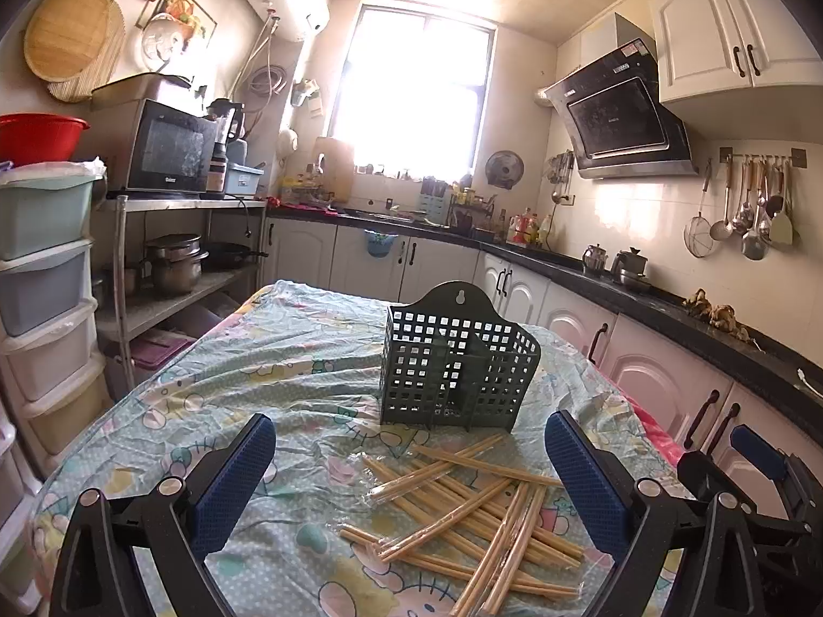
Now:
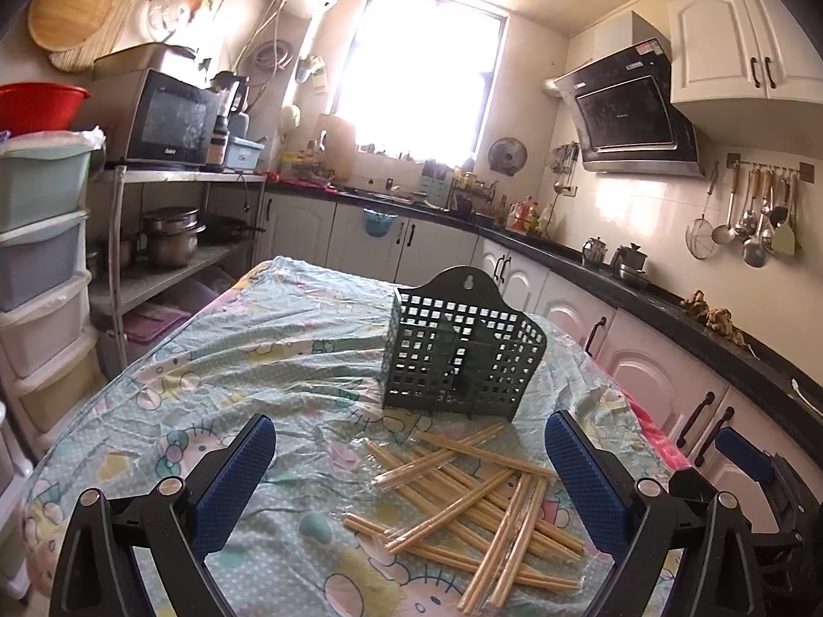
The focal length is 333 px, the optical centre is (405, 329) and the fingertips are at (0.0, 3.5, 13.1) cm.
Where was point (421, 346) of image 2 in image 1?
[416, 362]
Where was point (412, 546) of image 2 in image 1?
[406, 555]
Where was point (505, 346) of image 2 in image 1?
[500, 358]
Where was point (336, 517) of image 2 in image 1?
[332, 528]
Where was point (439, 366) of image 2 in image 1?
[434, 380]
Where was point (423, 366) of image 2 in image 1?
[419, 381]
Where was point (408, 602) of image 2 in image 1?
[400, 609]
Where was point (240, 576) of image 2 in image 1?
[238, 584]
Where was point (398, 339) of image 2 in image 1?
[393, 356]
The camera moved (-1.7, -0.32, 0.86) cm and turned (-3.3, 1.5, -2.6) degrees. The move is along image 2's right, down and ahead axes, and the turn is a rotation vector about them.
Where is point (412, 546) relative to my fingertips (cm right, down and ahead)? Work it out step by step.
Same point in image 1: (406, 555)
Lens distortion: too large to triangulate
Depth: about 20.3 cm
Right of the camera: about 0.5 cm
Down from the camera: about 15.8 cm
Offset = (right, down, depth) - fingertips = (0.5, 15.8, 20.3) - (0.0, 3.5, 13.1) = (0.5, 12.3, 7.2) cm
Is that point where the fingertips would close? no
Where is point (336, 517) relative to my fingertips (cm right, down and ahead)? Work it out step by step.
Same point in image 1: (332, 528)
Lens distortion: too large to triangulate
Depth: about 21.8 cm
Right of the camera: about -5.2 cm
Down from the camera: about 14.2 cm
Offset = (right, down, depth) - fingertips = (-5.2, 14.2, 21.8) - (0.0, 3.5, 13.1) = (-5.2, 10.7, 8.7) cm
Is that point where the fingertips would close? no
